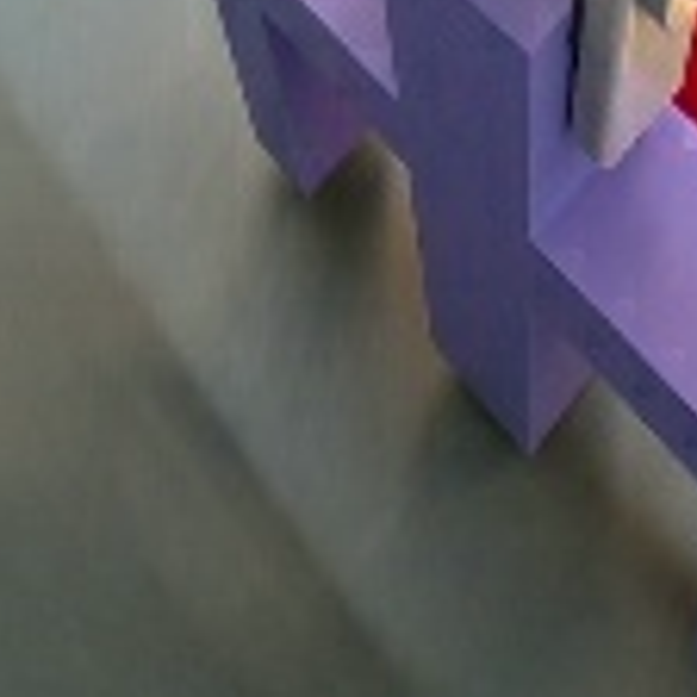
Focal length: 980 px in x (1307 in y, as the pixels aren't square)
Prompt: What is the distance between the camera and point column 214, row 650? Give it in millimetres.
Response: 171

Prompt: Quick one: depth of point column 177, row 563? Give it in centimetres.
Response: 18.1

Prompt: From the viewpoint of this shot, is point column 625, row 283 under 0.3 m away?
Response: Yep

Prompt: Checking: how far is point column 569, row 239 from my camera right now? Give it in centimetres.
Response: 15.6

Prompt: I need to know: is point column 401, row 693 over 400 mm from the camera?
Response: Nope

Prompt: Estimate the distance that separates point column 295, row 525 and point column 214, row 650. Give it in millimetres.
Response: 48

